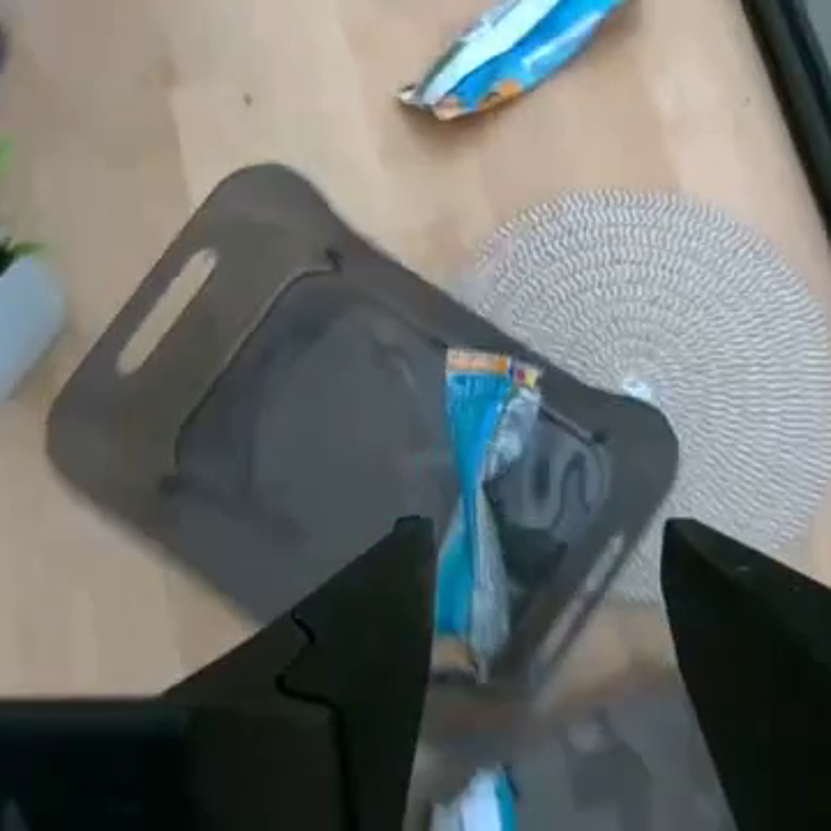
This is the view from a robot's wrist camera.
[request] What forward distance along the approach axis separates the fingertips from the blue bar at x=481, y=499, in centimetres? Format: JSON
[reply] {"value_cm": 17.6}
